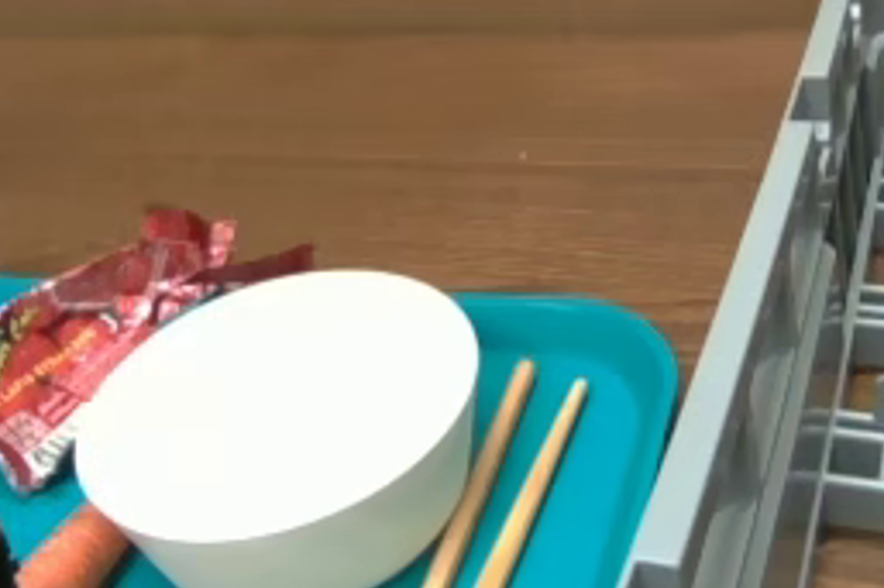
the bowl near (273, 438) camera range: 0.329 meters
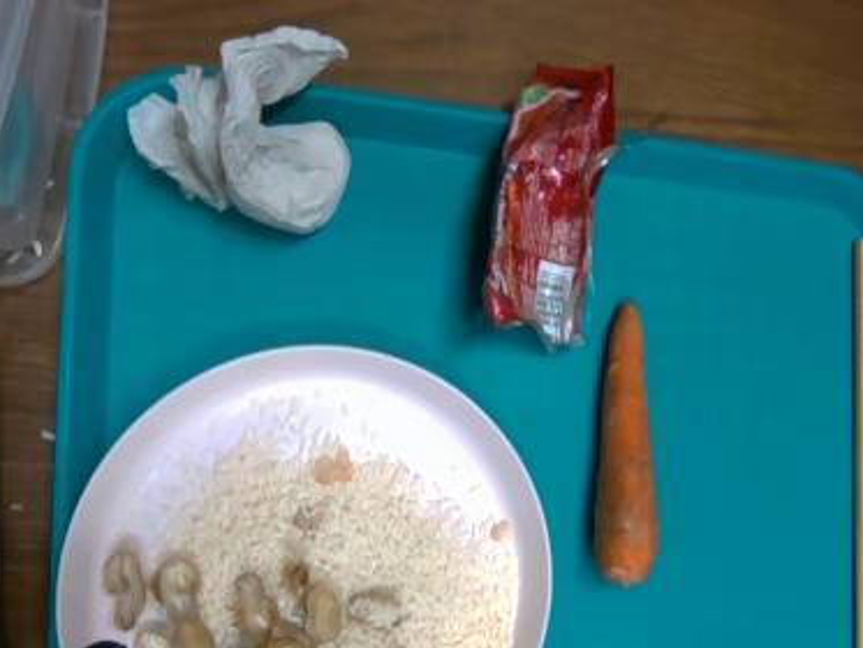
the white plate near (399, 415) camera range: 0.314 meters
